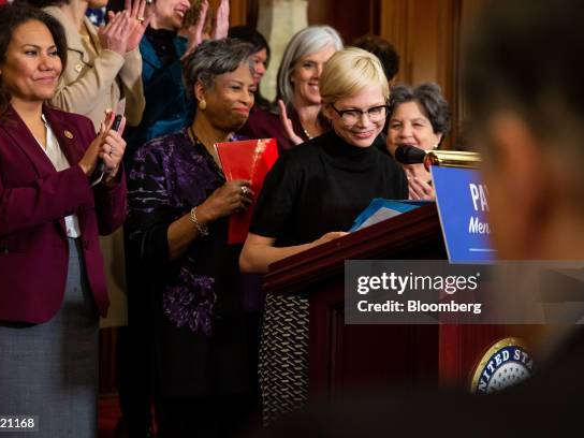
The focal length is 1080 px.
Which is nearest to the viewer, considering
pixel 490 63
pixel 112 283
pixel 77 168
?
pixel 490 63

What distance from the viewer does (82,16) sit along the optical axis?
4.07 m

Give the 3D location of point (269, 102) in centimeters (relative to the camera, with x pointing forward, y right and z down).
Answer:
(453, -9, -49)

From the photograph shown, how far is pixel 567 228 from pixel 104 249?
3348 mm

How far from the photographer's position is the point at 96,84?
12.5ft

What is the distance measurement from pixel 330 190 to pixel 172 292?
81cm

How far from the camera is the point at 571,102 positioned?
651 millimetres

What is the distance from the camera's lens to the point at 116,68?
12.6ft

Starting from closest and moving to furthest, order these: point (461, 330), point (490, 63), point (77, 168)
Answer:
point (490, 63)
point (461, 330)
point (77, 168)

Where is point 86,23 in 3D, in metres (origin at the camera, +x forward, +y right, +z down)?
(4.13, -0.78, -0.75)

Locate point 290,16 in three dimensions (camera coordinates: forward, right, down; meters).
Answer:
(5.63, -0.01, -1.05)

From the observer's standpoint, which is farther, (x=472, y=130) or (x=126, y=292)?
(x=126, y=292)

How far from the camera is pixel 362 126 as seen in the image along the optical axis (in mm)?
3015

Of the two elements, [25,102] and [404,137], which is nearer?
[25,102]

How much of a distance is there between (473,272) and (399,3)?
4.07 metres

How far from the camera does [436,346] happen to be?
6.87 ft

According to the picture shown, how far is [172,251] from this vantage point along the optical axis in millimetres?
3492

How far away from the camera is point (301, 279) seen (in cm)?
229

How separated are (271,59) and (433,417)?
500 cm

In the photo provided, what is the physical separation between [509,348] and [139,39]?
233 cm

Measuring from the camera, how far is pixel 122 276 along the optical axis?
3903mm

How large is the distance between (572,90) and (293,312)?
202 cm

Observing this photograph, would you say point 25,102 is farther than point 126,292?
No
